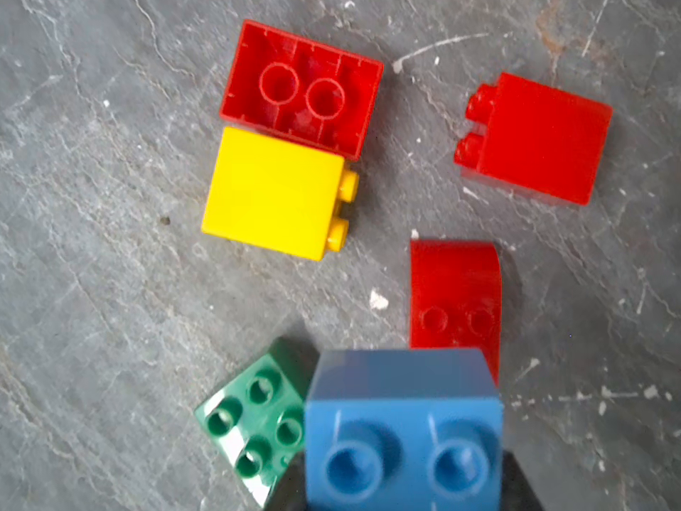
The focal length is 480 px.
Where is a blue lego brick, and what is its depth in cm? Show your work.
Pixel: (401, 409)
Opposite edges: (306, 488), (500, 488)
Size in the image = 500 - 306 = 194 px
Physical size ≈ 3.0 cm
Depth = focal length × physical size / size in the image = 480 × 3.0 / 194 = 7.4 cm
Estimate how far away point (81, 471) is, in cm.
17.6
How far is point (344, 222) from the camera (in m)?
0.158
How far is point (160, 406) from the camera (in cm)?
17.8
